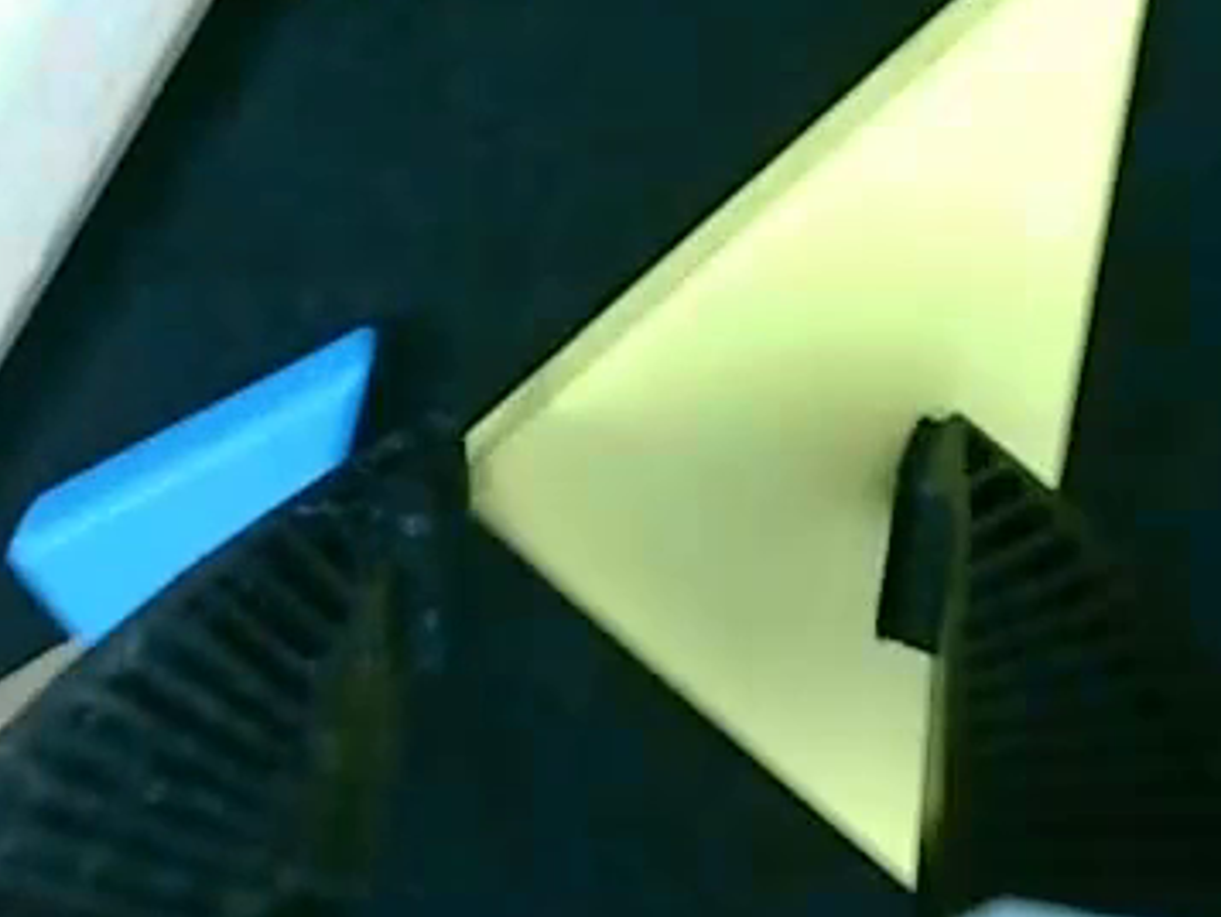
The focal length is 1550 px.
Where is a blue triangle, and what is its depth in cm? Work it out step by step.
Pixel: (104, 538)
Edge pixels: (34, 594), (373, 345)
Size in the image = √((373 − 34)² + (594 − 345)²) = 421 px
Real size ≈ 3.7 cm
Depth = focal length × real size ÷ size in the image = 1550 × 3.7 ÷ 421 = 13.6 cm
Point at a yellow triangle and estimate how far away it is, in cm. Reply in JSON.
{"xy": [692, 470], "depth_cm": 13.4}
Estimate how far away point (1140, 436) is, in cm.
13.3
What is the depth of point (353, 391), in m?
0.13
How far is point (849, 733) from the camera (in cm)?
14.6
